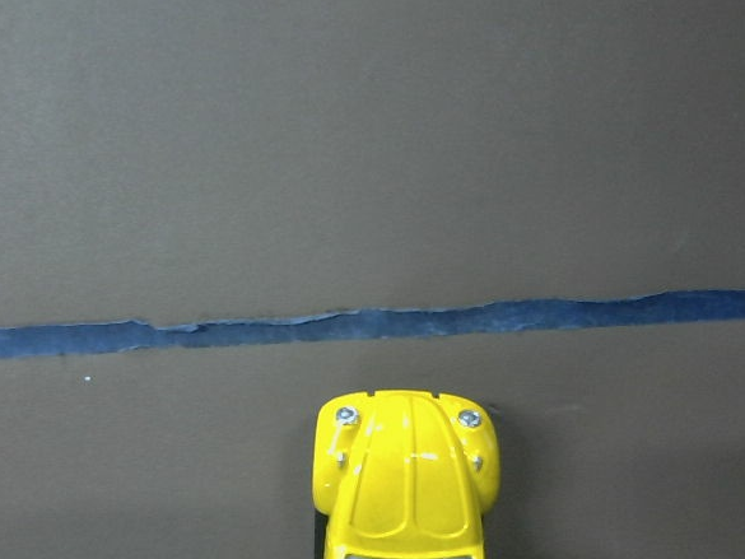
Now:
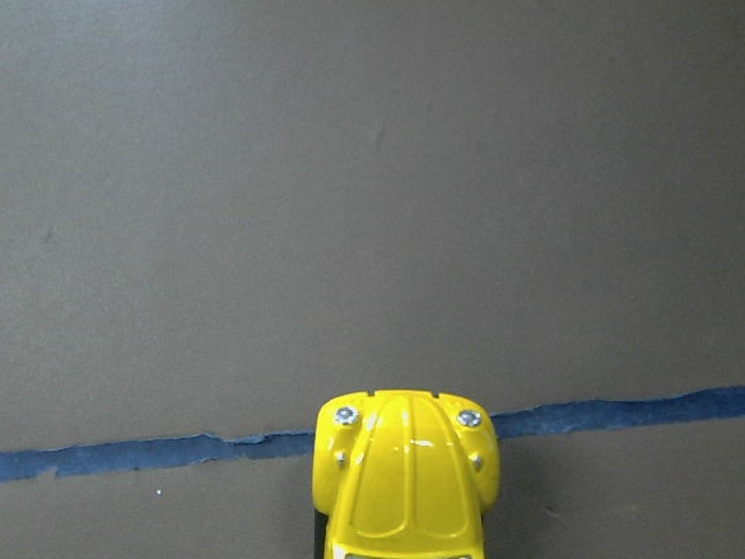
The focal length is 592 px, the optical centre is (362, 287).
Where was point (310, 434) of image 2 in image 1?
[247, 326]
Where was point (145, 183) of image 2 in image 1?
[48, 22]
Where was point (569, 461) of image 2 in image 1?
[517, 359]
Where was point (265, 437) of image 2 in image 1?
[199, 326]
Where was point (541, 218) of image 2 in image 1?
[518, 90]
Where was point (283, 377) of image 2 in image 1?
[218, 262]
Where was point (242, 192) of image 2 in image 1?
[167, 39]
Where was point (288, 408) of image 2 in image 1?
[224, 295]
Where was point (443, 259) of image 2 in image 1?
[402, 134]
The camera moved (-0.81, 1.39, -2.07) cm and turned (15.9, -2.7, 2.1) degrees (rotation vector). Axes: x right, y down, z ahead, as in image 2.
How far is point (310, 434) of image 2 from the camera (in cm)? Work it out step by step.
Match in image 1: (247, 326)
Lens distortion: small
Without the rotation = (247, 326) rotated by (-15.9, 2.7, -2.1) degrees = (275, 502)
Parallax in y = 502 - 434 = 68 px
Pixels from centre = 502 - 287 = 215 px
Depth = (focal length × move down - pixels from centre × move ahead) / parallax = (592 × 1.39 - 215 × (-2.07)) / 68 = (822.88 - (-445.05)) / 68 = 1267.93 / 68 = 18.6 cm
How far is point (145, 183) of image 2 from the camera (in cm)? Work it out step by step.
Match in image 1: (48, 22)
Lens distortion: small
Without the rotation = (48, 22) rotated by (-15.9, 2.7, -2.1) degrees = (99, 215)
Parallax in x = 99 - 145 = -46 px
Pixels from centre = 99 - 362 = -263 px
Depth = (focal length × move right - pixels from centre × move ahead) / parallax = (592 × (-0.81) - (-263) × (-2.07)) / (-46) = (-479.52 - 544.41) / (-46) = -1023.93 / (-46) = 22.3 cm
